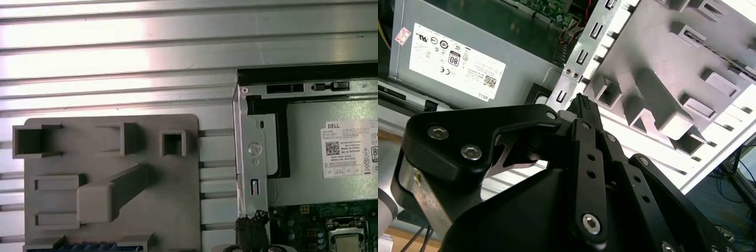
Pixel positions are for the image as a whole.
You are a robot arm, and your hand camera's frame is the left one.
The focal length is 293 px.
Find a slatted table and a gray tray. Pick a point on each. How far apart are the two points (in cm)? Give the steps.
Slatted table: at (219, 9), depth ≈ 38.0 cm
Gray tray: at (173, 193), depth ≈ 36.6 cm
Gap across the image ≈ 24.3 cm
Depth gap = 38.0 − 36.6 = 1.4 cm
Distance = √(gap across the image² + depth gap²) = √(24.3² + 1.4²) = 24.3 cm
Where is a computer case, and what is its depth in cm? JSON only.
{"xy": [251, 150], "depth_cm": 20.4}
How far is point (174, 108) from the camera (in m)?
0.375
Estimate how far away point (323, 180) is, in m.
0.217
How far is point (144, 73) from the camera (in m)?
0.376
